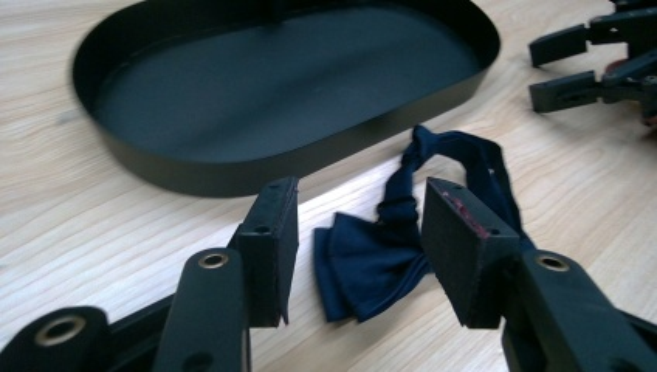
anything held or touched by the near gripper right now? It isn't visibly gripping anything, though a navy bow tie sits right by the jaws and I can't rule out light contact.
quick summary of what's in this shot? A navy bow tie lies on a light wood-grain table beside a black oval tray, with black gripper jaws in the foreground and part of another gripper at the top right.
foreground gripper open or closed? It's open, with a clear gap between the two jaws.
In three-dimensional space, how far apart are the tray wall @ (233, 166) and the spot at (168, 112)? 7.9 cm.
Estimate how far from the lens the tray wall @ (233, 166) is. 15.5 cm.
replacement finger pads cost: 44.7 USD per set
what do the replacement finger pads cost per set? They cost 44.7 USD per set.
